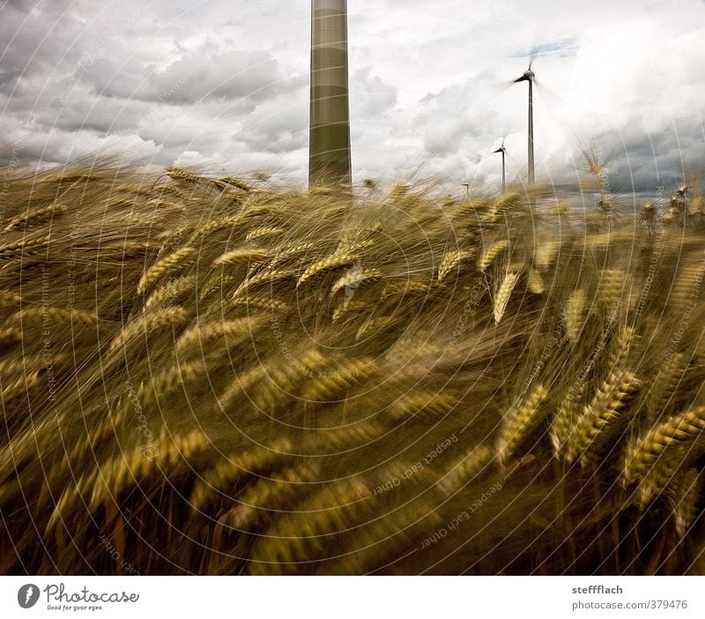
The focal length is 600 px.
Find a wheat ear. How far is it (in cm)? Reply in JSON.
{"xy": [600, 415], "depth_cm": 38.4}
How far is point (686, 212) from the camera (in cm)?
56.2
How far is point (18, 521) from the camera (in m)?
0.390
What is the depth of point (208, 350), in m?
0.441
